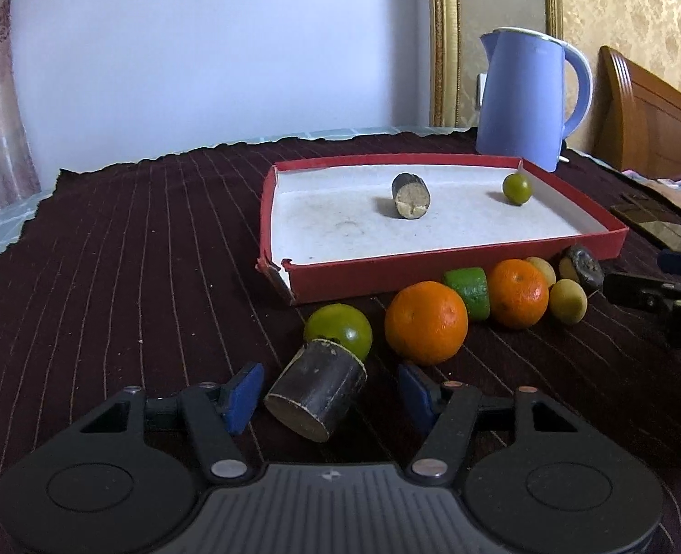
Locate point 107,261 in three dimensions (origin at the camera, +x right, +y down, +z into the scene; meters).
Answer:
(-0.209, -0.015, 0.256)

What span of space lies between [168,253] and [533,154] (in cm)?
51.8

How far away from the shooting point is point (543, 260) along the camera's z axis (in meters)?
0.21

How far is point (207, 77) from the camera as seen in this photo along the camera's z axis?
724 millimetres

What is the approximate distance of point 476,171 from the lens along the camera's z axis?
378mm

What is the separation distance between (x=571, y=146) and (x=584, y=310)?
1.02 metres

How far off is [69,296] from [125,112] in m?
0.78

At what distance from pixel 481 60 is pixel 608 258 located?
69.7 centimetres

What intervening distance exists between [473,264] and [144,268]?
0.25 m

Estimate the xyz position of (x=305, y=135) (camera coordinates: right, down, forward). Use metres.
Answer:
(-0.066, -0.271, 0.614)

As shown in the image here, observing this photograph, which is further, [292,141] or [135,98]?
[135,98]

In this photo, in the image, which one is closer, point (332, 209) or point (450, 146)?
point (332, 209)

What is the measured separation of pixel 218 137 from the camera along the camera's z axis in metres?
0.82

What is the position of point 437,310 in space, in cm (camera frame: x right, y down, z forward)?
(4.6, 1.6, 15.7)

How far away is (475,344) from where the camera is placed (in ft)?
0.60

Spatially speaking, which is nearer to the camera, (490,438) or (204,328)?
(490,438)

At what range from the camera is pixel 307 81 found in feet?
2.54

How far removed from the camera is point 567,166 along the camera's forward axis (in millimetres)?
500

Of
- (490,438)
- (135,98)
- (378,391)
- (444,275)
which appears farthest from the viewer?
(135,98)

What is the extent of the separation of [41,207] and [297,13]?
72.0 centimetres

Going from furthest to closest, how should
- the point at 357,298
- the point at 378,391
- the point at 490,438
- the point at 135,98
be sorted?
the point at 135,98 > the point at 357,298 > the point at 378,391 > the point at 490,438

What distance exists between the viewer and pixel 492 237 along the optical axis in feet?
0.91

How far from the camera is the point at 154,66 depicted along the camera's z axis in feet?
2.20
